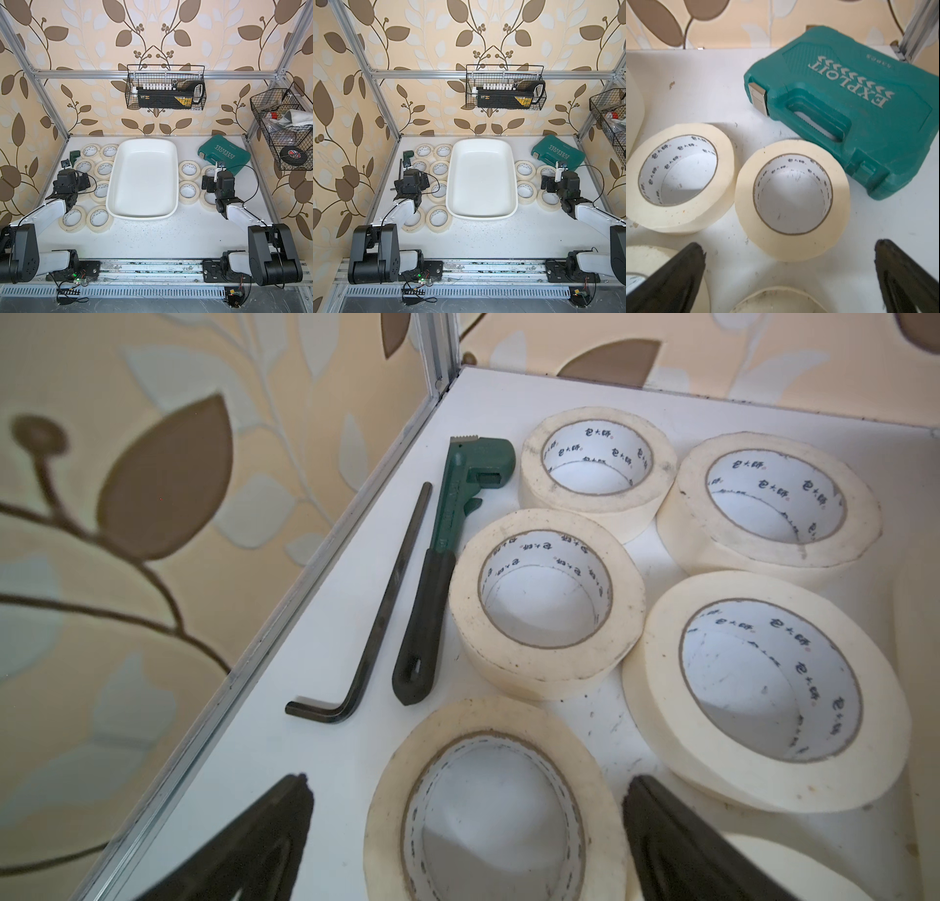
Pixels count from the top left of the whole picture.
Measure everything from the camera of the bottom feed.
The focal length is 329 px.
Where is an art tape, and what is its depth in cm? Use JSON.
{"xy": [545, 667], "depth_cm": 17.8}
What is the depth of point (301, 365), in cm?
26.5
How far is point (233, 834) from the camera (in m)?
0.070
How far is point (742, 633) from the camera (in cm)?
20.7
